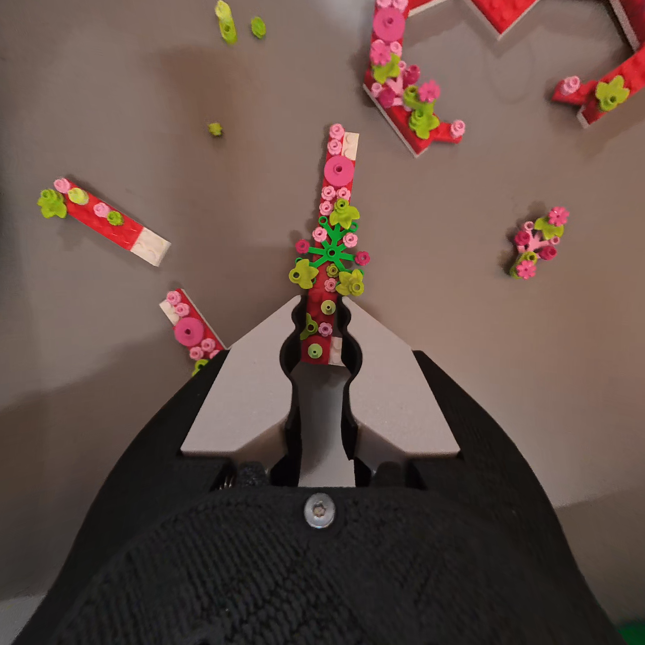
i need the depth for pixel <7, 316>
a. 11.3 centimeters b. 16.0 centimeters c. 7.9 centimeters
b
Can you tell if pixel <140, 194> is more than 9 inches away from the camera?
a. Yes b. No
b
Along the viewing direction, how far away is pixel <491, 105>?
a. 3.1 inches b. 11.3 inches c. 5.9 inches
c
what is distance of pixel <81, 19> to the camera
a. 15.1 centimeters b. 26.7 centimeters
a
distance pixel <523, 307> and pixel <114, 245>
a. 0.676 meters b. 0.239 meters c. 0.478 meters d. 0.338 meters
b
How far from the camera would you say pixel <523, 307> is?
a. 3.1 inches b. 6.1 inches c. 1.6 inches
b
